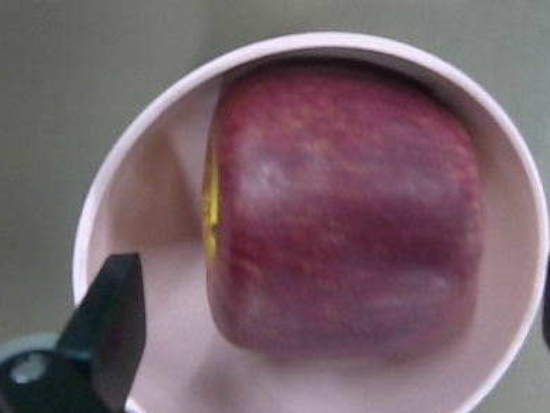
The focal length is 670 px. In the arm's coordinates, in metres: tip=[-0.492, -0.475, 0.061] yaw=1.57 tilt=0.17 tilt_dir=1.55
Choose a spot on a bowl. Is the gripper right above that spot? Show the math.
Bowl: at (211, 398)
Spot straight below the gripper: (335, 259)
Error right in the image ≈ -0.033 m
Error up in the image ≈ -0.057 m
Image right, in the arm's axes = (cos(yaw), sin(yaw)) = (cos(1.57), sin(1.57)) = (0.001, 1.000)
Image up, in the arm's axes = (-sin(yaw), cos(yaw)) = (-1.000, 0.001)
Move = error right · image right + error up · image up = -0.033 · (0.001, 1.000) + (-0.057) · (-1.000, 0.001) = (0.057, -0.033) m
New position = tip + move = (-0.492, -0.475) + (0.057, -0.033) = (-0.435, -0.508) m
Length of the move = √(0.057² + (-0.033)²) = 0.066 m
Lined up (within 0.02 m)? 0.066 ≥ 0.02, so no
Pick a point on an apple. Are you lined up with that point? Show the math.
Apple: at (344, 214)
Spot straight below the gripper: (335, 259)
Error right in the image ≈ 0.002 m
Error up in the image ≈ 0.011 m
Image right, in the arm's axes = (cos(yaw), sin(yaw)) = (cos(1.57), sin(1.57)) = (0.001, 1.000)
Image up, in the arm's axes = (-sin(yaw), cos(yaw)) = (-1.000, 0.001)
Move = error right · image right + error up · image up = 0.002 · (0.001, 1.000) + 0.011 · (-1.000, 0.001) = (-0.011, 0.002) m
New position = tip + move = (-0.492, -0.475) + (-0.011, 0.002) = (-0.503, -0.473) m
Length of the move = √((-0.011)² + 0.002²) = 0.011 m
Lined up (within 0.02 m)? 0.011 < 0.02, so yes
